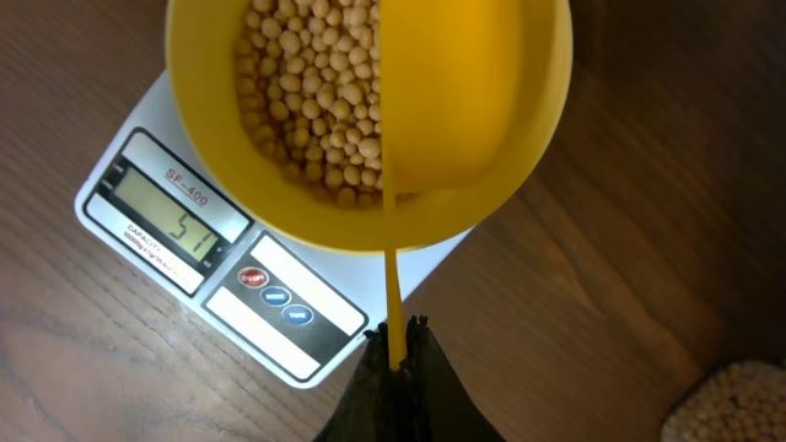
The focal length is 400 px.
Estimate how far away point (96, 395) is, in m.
0.225
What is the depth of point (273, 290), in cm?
19.6
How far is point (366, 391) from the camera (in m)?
0.066
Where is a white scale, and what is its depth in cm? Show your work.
Pixel: (290, 296)
Endpoints: (113, 139), (356, 347)
Apparent size = √((356 - 113)² + (347 - 139)²) = 320 px
True size ≈ 15.1 cm
Depth = focal length × true size / apparent size = 400 × 15.1 / 320 = 18.9 cm
